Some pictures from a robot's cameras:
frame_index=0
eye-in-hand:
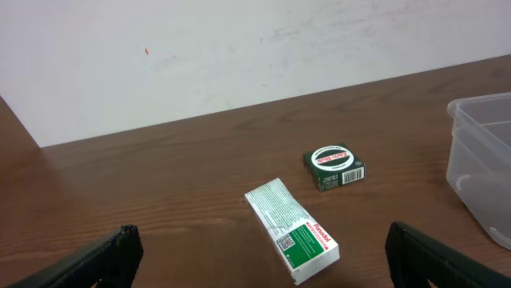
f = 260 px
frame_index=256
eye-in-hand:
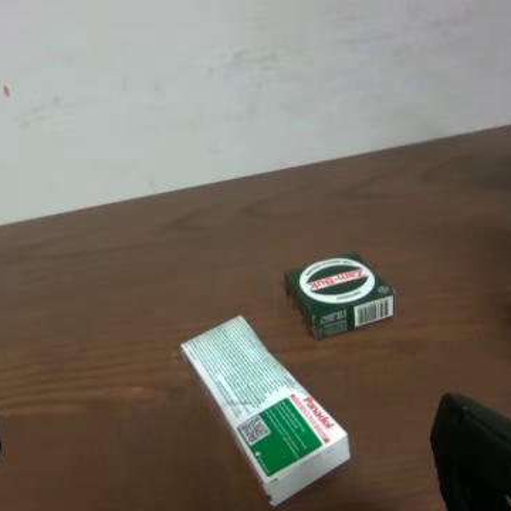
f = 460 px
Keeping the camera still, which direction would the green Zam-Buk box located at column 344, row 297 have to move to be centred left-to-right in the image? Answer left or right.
Left

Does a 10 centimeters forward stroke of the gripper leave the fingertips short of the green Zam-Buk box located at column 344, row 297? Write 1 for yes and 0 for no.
1

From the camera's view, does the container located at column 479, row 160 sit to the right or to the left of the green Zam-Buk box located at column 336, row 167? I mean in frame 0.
Right

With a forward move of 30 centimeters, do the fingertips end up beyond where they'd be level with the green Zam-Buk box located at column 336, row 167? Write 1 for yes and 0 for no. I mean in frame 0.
1

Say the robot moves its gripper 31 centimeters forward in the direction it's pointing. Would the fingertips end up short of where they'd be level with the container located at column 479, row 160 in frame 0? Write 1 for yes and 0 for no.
0

